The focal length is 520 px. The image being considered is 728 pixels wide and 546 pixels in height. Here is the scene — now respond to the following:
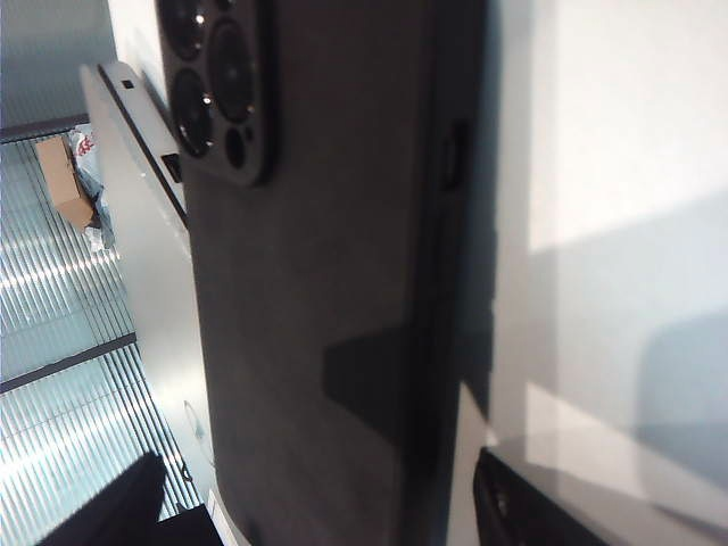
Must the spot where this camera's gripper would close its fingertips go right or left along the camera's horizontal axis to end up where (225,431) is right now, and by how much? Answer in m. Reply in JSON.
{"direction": "left", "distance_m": 0.034}

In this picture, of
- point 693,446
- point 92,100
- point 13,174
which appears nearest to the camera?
point 693,446

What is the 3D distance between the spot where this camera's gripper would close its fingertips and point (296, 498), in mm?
38

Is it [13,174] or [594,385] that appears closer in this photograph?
[594,385]

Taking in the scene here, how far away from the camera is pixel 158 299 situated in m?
0.23

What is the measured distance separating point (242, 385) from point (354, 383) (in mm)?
51

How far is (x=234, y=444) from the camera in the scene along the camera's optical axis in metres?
0.15

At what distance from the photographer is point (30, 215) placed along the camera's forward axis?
6.659ft

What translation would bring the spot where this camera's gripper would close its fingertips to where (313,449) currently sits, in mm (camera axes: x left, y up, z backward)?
(4, -2, -18)

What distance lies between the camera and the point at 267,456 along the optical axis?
0.13 meters

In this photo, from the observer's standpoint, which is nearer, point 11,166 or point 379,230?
point 379,230

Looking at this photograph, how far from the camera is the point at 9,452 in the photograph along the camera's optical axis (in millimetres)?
1943

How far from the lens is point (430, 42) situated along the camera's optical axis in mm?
64

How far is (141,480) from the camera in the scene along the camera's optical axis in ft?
0.29

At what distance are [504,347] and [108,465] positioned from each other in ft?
7.96

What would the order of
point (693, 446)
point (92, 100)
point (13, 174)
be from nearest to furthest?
1. point (693, 446)
2. point (92, 100)
3. point (13, 174)

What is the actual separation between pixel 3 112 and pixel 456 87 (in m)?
2.53

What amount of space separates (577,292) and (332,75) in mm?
47

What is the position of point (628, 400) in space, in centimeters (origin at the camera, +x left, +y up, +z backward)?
(-3.3, -1.7, -6.7)

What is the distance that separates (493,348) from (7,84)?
2.58 meters

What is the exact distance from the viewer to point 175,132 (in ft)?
0.39

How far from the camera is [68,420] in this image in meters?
2.05

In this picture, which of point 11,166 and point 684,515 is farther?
point 11,166

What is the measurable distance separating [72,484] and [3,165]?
1272mm

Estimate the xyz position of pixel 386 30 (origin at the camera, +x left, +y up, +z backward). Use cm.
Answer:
(-0.2, 3.2, -6.8)

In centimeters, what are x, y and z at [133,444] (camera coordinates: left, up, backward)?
(98.4, -71.8, -215.9)

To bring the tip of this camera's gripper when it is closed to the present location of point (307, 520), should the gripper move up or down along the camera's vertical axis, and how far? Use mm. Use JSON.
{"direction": "down", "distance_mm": 23}
